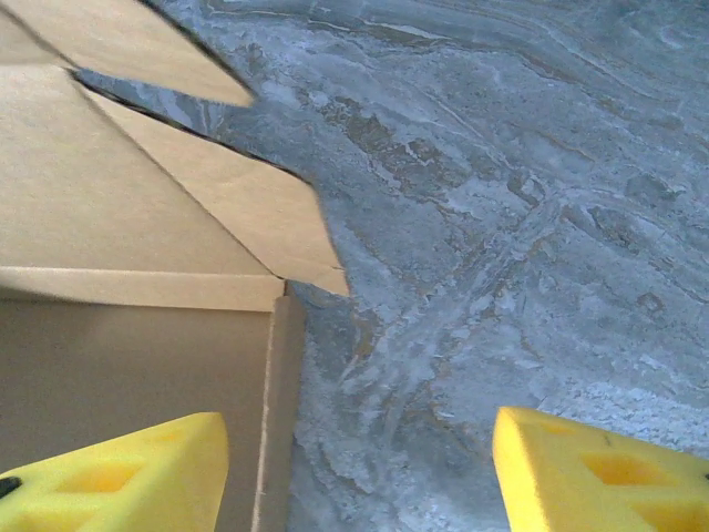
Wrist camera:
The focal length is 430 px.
Report the depth value at the spot at (164, 495). Measure in cm. A rough figure will do. Answer: 7
How far away does the spot at (584, 140) sit from the point where this was shot in cm? A rough figure will do. Answer: 30
camera to the spot at (394, 510) distance pls
Measure in cm. A rough figure will do. Answer: 24
Compare the depth of the spot at (517, 54) and the spot at (158, 432). Which is farther? Answer: spot at (517, 54)
Please tell me the depth of the spot at (181, 491) as seen from the camera. Measure in cm. A rough figure will do. Answer: 7
The spot at (180, 459) is how far from the camera in cm? A rough figure will do. Answer: 7
